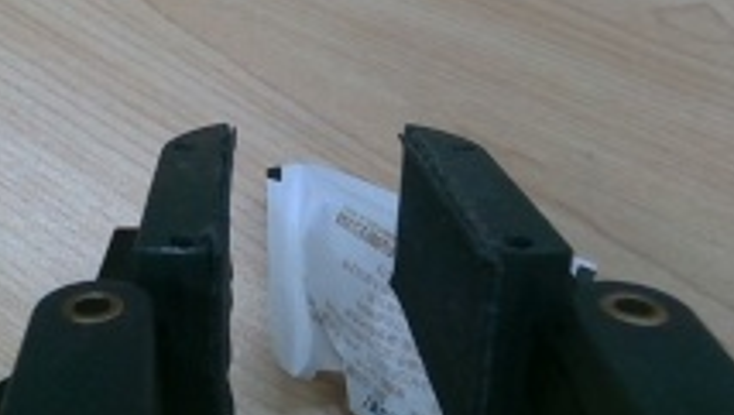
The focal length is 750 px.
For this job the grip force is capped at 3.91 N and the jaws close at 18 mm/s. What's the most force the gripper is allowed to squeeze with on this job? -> The grip force is capped at 3.91 N.
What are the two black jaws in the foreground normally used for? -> gripping and holding objects
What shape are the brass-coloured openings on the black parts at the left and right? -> They are round, like little rings.
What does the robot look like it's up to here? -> It seems to be lining up its open gripper to pick up a white printed packet.
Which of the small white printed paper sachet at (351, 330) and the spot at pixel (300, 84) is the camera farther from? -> The spot at pixel (300, 84)
